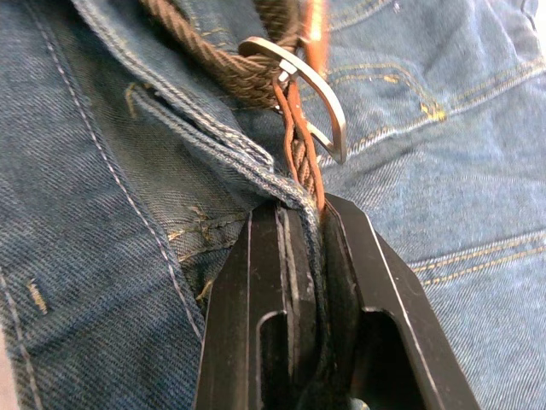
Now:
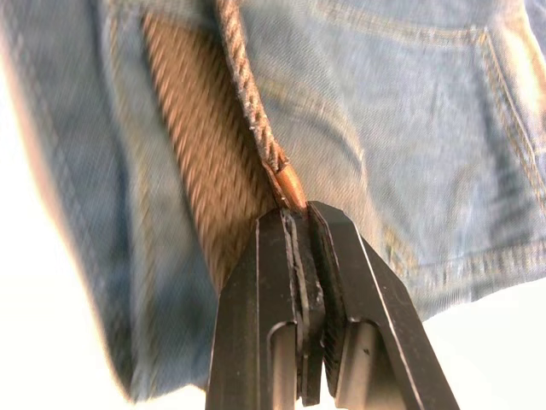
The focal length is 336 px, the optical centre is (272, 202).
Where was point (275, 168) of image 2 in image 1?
moved
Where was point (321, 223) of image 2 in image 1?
on the gripper
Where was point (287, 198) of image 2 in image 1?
moved
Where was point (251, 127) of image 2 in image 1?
moved
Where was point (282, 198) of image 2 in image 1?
moved
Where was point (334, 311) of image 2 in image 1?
on the gripper
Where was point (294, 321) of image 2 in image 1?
on the gripper
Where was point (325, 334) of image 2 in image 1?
on the gripper
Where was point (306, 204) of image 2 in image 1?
on the gripper
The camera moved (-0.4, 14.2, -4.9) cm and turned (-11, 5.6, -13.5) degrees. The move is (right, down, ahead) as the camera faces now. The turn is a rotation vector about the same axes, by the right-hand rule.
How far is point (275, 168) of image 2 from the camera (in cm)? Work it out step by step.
Same point in image 1: it moved, so can't triangulate
Depth ~ 9.2 cm
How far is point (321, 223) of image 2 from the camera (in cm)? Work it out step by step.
Same point in image 1: it moves with the camera, so can't triangulate
Depth ~ 7.7 cm
